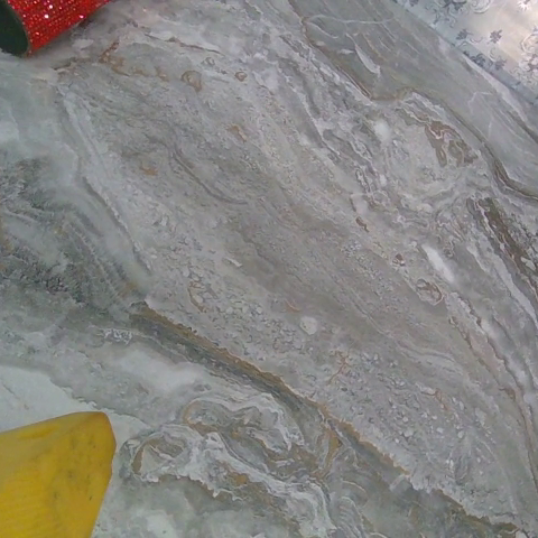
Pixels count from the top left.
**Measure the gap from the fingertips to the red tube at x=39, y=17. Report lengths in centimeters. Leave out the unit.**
24.1

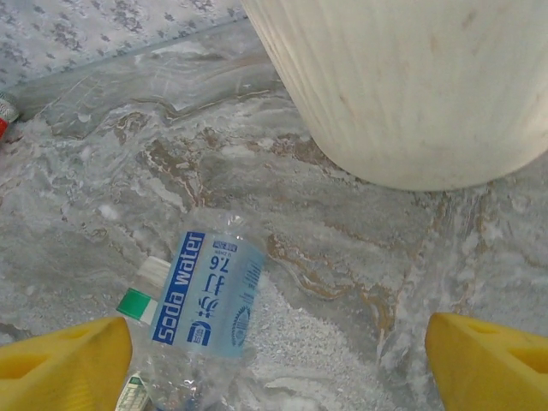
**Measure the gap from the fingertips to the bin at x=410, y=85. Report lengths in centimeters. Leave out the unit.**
12.3

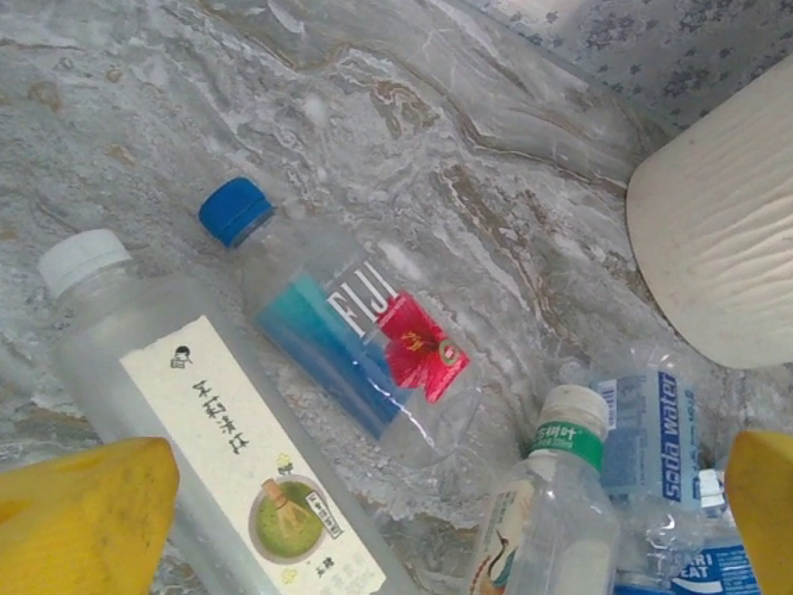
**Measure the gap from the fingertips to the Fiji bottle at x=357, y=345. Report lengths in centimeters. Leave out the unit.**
15.8

